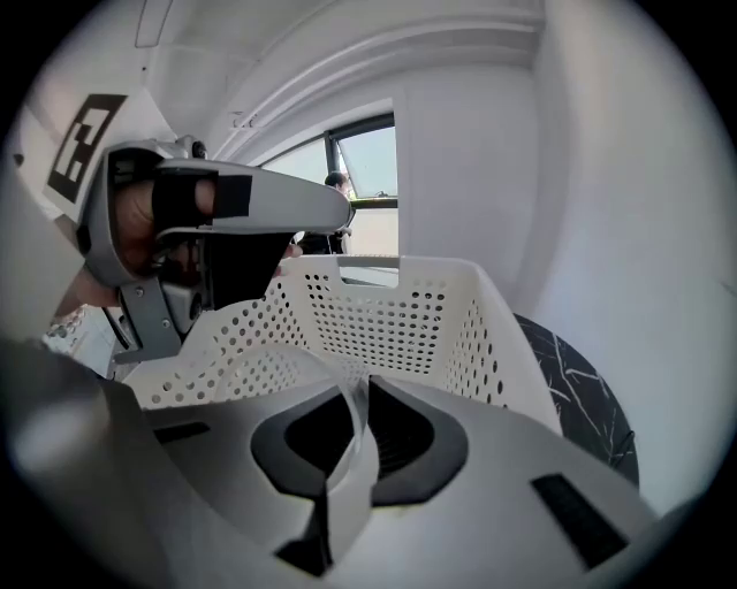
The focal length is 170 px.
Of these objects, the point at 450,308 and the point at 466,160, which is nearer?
the point at 450,308

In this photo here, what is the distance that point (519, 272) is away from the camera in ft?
3.64

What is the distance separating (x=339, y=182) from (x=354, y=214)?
40.9 centimetres

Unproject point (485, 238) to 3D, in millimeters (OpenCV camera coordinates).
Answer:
(902, -425, 1182)

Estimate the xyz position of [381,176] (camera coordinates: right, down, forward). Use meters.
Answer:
(0.122, -1.192, 1.584)

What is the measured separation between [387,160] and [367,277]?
1.32m

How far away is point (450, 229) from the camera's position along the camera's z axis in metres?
1.29

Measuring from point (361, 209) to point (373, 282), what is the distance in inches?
33.47

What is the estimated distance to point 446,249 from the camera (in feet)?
4.59

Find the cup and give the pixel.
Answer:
[346,460]

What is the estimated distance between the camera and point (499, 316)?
11.5 centimetres

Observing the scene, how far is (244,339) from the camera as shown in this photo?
17.3cm

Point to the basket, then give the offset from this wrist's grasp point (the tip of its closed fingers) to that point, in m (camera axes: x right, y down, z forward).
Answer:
(392, 311), offset (0.038, -0.028, 0.131)

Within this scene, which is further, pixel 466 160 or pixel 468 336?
pixel 466 160

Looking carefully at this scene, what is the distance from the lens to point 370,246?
207.1 centimetres

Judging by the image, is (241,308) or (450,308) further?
(450,308)

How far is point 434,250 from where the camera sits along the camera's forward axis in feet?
4.80

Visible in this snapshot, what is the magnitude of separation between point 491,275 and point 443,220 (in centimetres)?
61.7

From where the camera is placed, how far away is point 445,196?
46.46 inches
